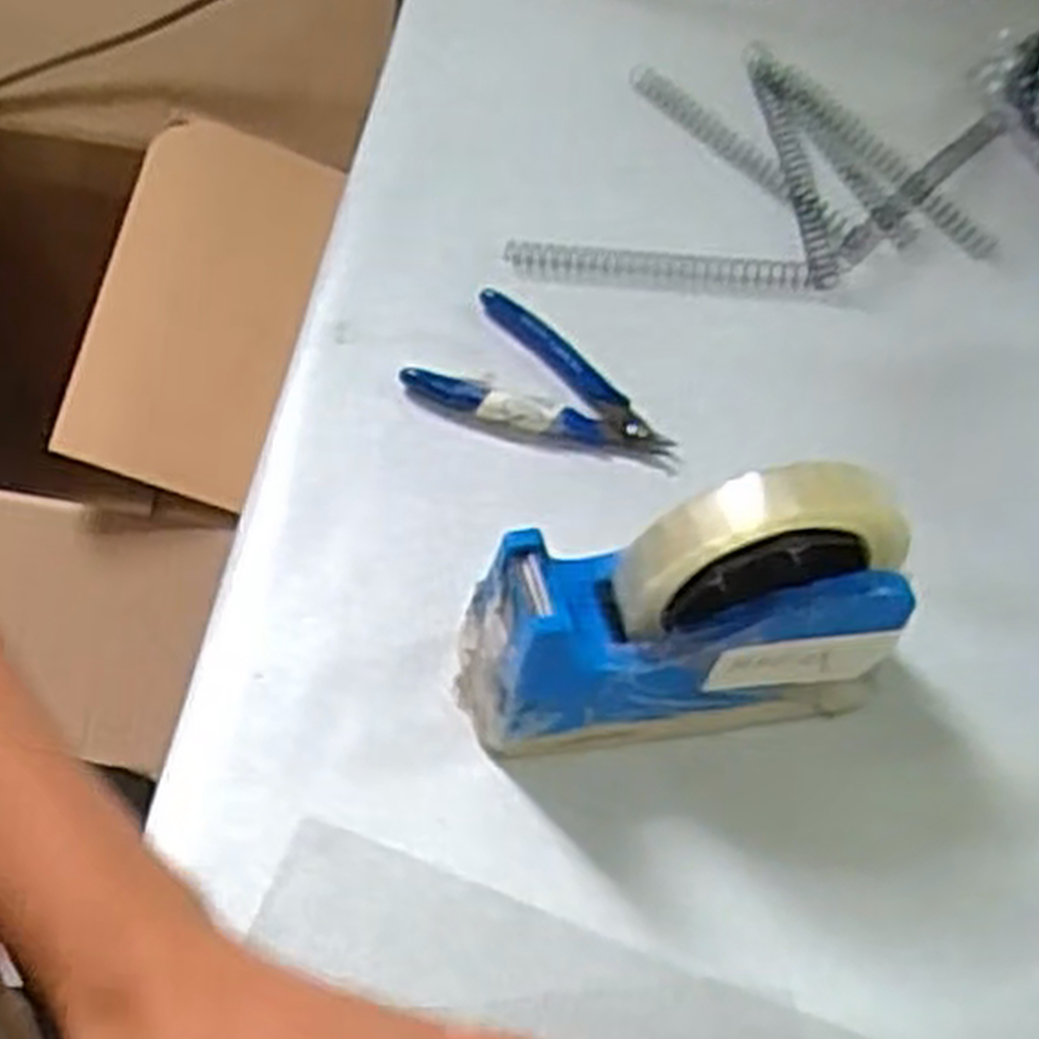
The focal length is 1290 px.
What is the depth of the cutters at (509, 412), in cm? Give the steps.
Opposite edges: (399, 376), (670, 455)
Actual size ~ 13.1 cm
Size in pixels = sqrt((670 - 399)**2 + (455 - 376)**2) = 282 px
Distance = focal length * actual size / size in pixels = 1290 * 13.1 / 282 = 59.9 cm
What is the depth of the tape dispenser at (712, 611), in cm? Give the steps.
Opposite edges: (459, 642), (910, 576)
Actual size ~ 17.1 cm
Size in pixels = sqrt((910 - 459)**2 + (642 - 576)**2) = 456 px
Distance = focal length * actual size / size in pixels = 1290 * 17.1 / 456 = 48.4 cm
